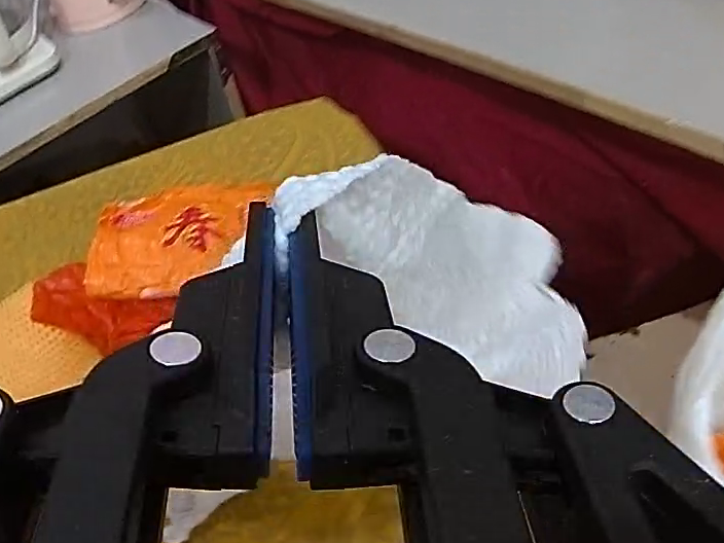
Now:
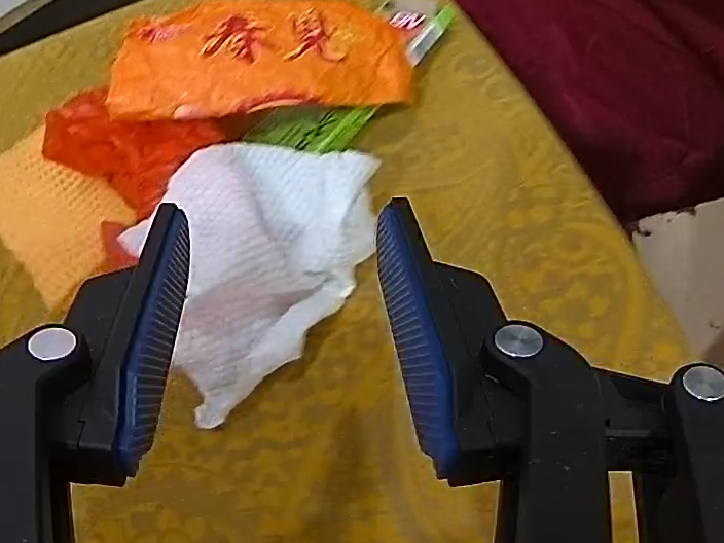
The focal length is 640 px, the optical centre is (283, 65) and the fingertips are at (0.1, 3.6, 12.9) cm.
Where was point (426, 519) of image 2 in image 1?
out of view
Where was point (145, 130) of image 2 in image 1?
[117, 305]
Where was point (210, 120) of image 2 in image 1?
[170, 299]
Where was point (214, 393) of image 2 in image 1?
[178, 516]
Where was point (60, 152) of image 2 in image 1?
[45, 315]
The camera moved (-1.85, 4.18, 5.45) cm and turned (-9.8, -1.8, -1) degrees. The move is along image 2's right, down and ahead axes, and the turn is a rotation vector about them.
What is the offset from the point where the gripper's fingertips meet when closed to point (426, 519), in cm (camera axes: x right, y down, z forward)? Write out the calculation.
In image 1: out of view, so can't triangulate
Estimated depth: about 18.3 cm
Right of the camera: about 5.2 cm
Down from the camera: about 16.4 cm
Offset = (right, down, depth) - fingertips = (5.2, 16.4, 18.3) - (0.1, 3.6, 12.9) = (5.1, 12.8, 5.4) cm
Between the fingers? no
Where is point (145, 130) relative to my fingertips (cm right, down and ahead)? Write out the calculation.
In image 1: (117, 305)
Lens distortion: too large to triangulate
Estimated depth: about 29.1 cm
Right of the camera = (x - centre x) * depth / focal length = (145 - 283) * 29.1 / 640 = -6.3 cm
Down from the camera = (y - centre y) * depth / focal length = (130 - 65) * 29.1 / 640 = 3.0 cm
Offset = (right, down, depth) - fingertips = (-6.3, 3.0, 29.1) - (0.1, 3.6, 12.9) = (-6.4, -0.6, 16.2) cm
Between the fingers? no
